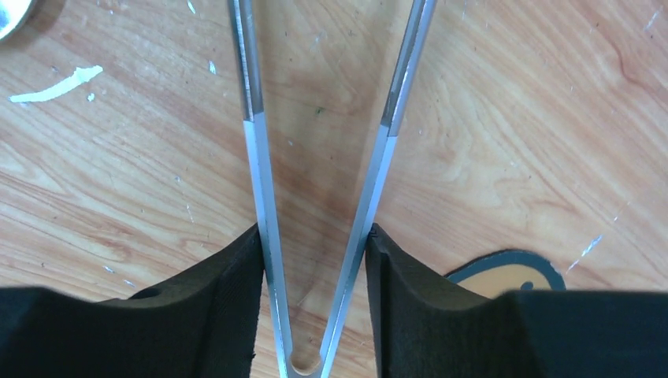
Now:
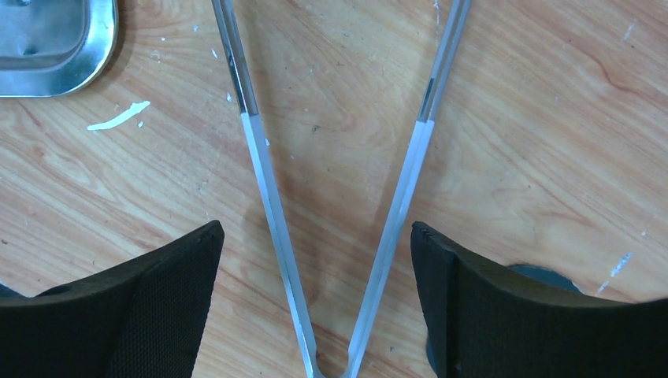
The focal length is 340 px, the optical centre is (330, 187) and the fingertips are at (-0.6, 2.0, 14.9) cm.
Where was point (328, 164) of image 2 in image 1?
[331, 152]
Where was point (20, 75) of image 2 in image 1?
out of view
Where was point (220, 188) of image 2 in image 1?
[203, 178]
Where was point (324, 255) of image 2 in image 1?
[322, 247]
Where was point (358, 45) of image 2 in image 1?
[375, 11]
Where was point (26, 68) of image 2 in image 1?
out of view
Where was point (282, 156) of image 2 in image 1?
[278, 141]
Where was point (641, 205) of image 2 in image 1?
[620, 193]
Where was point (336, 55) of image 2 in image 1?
[349, 22]
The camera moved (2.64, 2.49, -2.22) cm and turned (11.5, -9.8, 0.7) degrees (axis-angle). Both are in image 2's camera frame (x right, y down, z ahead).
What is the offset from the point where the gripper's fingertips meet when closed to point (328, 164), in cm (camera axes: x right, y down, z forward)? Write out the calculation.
In image 1: (331, 152)
Lens distortion: small
With the camera's turn undone = (331, 152) rotated by (-11.5, 9.8, -0.7) degrees = (390, 220)
Disparity in x = 390 - 328 = 62 px
Pixels from centre = 390 - 330 = 60 px
Depth = (focal length * move right - pixels from centre * move ahead) / disparity = (340 * 2.64 - 60 * (-2.22)) / 62 = (897.6 - (-133.2)) / 62 = 1030.8 / 62 = 16.6 cm
Right of the camera = (x - centre x) * depth / focal length = (328 - 330) * 16.6 / 340 = -0.1 cm
Down from the camera = (y - centre y) * depth / focal length = (164 - 187) * 16.6 / 340 = -1.1 cm
Offset = (right, down, depth) - fingertips = (-0.1, -1.1, 16.6) - (-0.6, 2.0, 14.9) = (0.5, -3.1, 1.7) cm
Between the fingers? no
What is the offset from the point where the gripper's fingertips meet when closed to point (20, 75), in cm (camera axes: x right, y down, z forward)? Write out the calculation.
In image 1: out of view, so can't triangulate
Depth by eye: about 15.3 cm
Right of the camera: about -14.2 cm
Down from the camera: about -5.1 cm
Offset = (right, down, depth) - fingertips = (-14.2, -5.1, 15.3) - (-0.6, 2.0, 14.9) = (-13.6, -7.1, 0.4) cm
Between the fingers? no
